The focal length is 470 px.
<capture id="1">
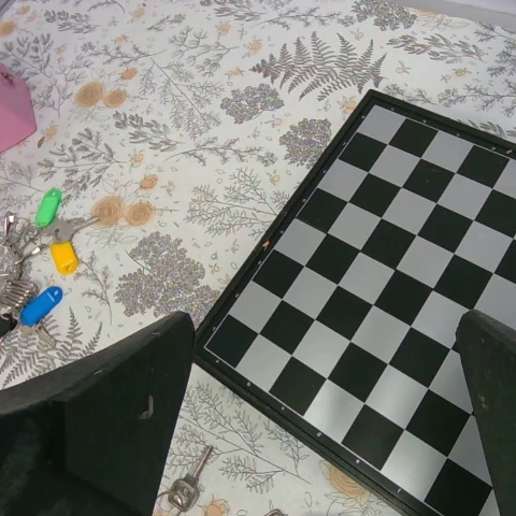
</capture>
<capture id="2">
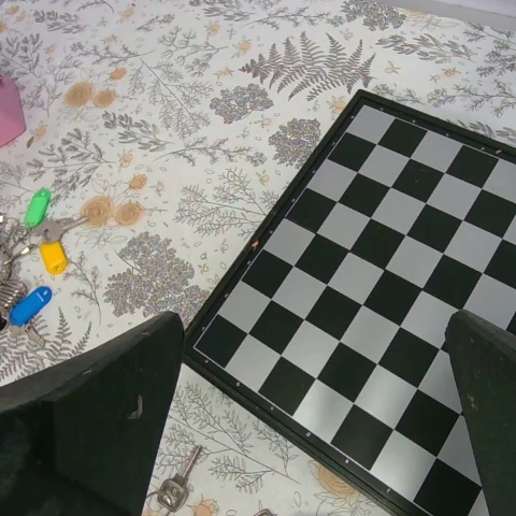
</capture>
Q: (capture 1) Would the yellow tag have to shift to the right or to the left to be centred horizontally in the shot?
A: right
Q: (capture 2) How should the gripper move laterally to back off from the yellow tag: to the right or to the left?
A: right
